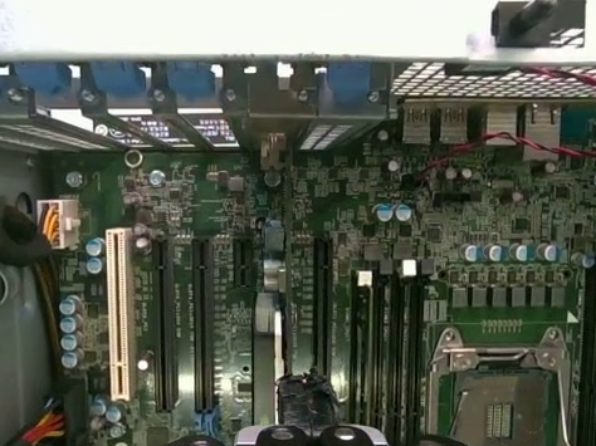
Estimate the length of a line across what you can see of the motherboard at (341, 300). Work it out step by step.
Real span ≈ 27.3 cm
Endpoints: (62, 305), (588, 297)
Apparent span = √((588 - 62)² + (305 - 297)²) = 526 px
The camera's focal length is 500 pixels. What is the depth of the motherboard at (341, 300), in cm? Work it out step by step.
Distance = focal length × real span / apparent span = 500 × 27.3 / 526 = 26.0 cm
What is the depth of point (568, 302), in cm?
26.0
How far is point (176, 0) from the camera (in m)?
0.099
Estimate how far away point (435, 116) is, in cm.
23.7
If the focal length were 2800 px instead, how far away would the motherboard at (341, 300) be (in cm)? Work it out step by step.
Distance = focal length × real span / apparent span = 2800 × 27.3 / 526 = 145.3 cm
